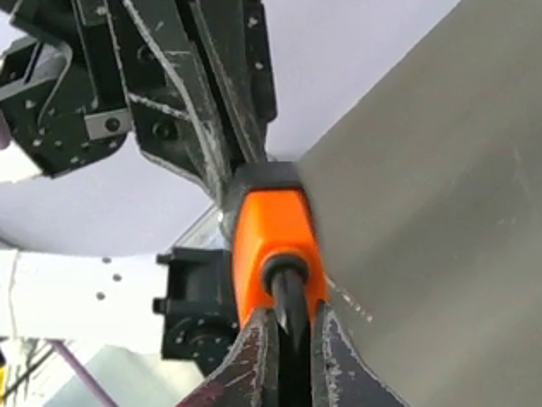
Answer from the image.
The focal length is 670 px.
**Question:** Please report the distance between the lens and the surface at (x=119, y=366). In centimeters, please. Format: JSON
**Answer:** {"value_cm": 83.6}

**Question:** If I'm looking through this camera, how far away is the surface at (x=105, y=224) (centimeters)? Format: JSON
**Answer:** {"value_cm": 85.5}

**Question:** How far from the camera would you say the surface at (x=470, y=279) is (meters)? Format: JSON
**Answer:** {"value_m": 0.503}

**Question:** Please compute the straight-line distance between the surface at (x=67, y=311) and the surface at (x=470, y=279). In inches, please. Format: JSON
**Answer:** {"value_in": 11.8}

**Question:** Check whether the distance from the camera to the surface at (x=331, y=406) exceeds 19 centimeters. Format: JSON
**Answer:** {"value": false}

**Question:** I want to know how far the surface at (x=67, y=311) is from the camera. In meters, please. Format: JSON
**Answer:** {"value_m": 0.490}

